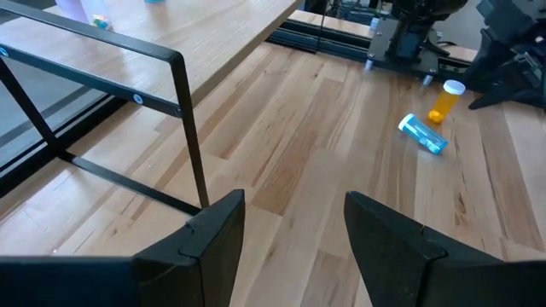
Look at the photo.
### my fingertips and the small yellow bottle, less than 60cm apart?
Yes

